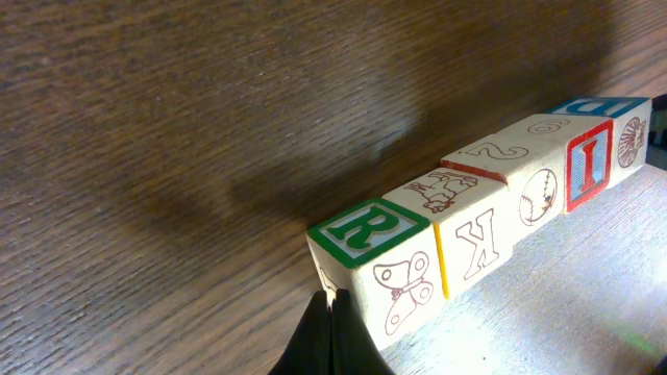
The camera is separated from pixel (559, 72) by 15.4 centimetres.
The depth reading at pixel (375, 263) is 8.8 centimetres.
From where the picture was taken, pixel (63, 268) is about 8.3 centimetres away.
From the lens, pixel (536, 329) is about 20.1 centimetres away.
